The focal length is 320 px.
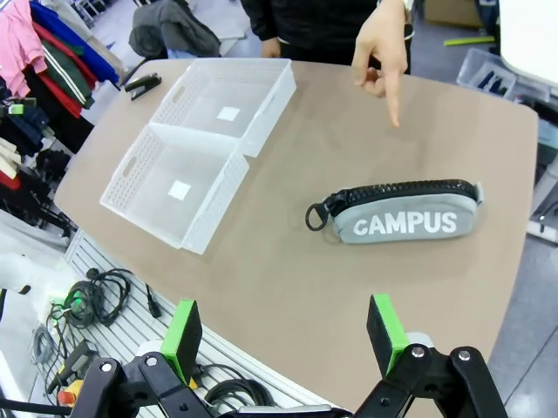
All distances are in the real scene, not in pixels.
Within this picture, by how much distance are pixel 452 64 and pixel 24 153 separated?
273.0cm

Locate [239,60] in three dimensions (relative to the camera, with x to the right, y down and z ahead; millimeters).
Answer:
(-91, -351, 657)

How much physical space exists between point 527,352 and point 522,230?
1.01 meters

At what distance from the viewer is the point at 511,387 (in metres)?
0.90

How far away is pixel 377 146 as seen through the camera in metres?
0.53

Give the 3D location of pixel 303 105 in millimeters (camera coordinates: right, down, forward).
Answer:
(51, -226, 627)

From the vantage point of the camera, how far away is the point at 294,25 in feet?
2.28

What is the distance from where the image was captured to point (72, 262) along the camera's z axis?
907 mm

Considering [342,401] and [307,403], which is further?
[307,403]

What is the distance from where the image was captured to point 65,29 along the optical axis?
50.81 inches

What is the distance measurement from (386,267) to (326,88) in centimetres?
39.4

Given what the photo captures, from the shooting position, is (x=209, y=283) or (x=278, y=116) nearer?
(x=209, y=283)

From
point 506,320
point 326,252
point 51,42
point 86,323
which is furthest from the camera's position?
point 51,42

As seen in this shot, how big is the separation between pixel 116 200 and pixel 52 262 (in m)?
1.66

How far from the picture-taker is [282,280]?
49.2cm

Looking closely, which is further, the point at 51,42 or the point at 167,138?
the point at 51,42

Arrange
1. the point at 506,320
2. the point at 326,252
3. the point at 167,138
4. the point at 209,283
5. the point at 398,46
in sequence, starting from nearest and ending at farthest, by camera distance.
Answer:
the point at 398,46, the point at 326,252, the point at 209,283, the point at 167,138, the point at 506,320

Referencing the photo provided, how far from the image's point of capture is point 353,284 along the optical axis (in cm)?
45.0

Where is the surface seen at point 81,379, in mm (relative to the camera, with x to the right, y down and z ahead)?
(-568, 472, 696)

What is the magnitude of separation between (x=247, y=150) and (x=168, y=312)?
16.52 inches

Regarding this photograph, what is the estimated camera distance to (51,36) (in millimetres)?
1223

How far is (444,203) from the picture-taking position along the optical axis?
1.223 feet

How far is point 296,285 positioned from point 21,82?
179.9 centimetres
